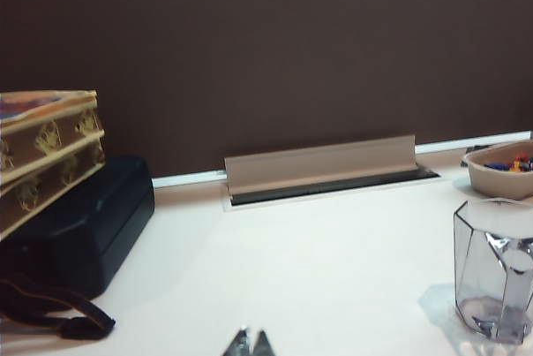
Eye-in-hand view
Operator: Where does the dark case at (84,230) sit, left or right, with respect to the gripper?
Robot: left
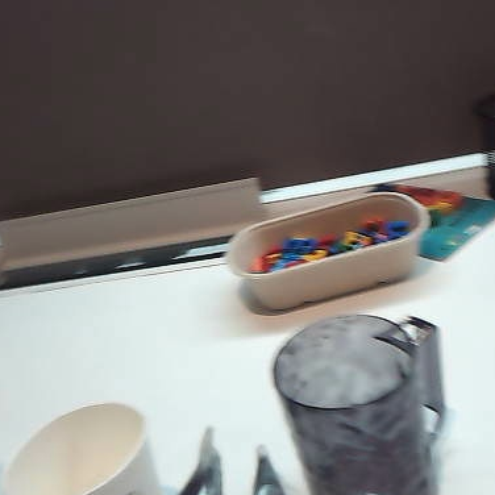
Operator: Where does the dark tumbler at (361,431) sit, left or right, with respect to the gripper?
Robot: right
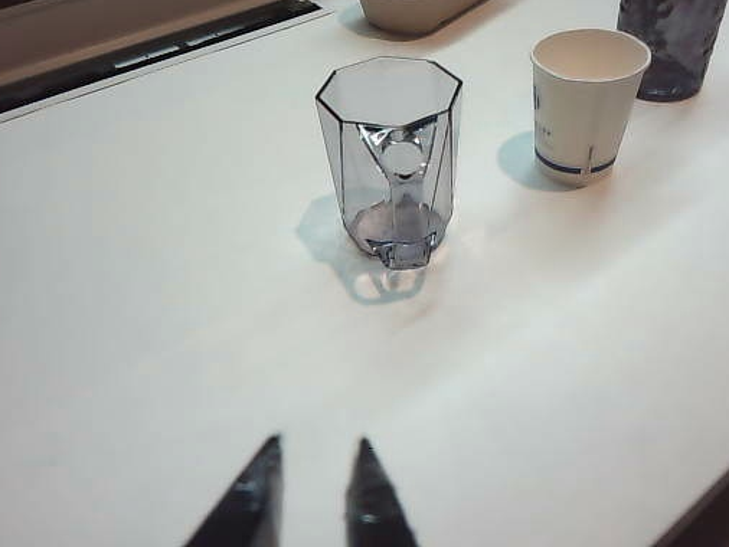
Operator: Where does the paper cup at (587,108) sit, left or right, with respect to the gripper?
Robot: right
